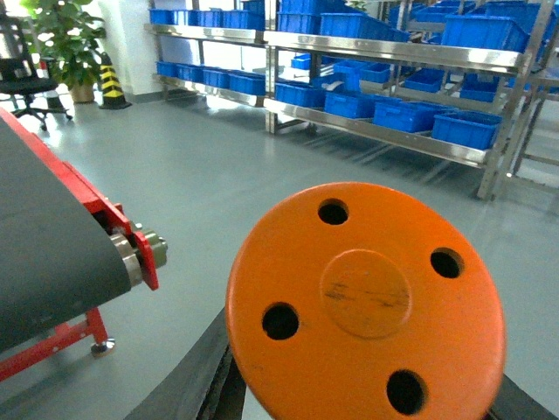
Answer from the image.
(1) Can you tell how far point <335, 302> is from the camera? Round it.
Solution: About 0.08 metres from the camera.
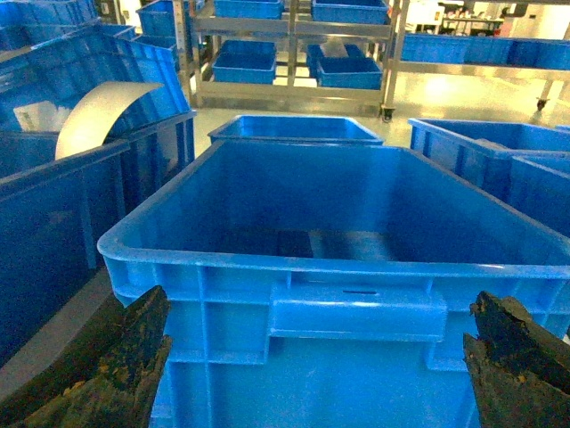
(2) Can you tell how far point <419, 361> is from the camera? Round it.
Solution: About 0.24 metres from the camera.
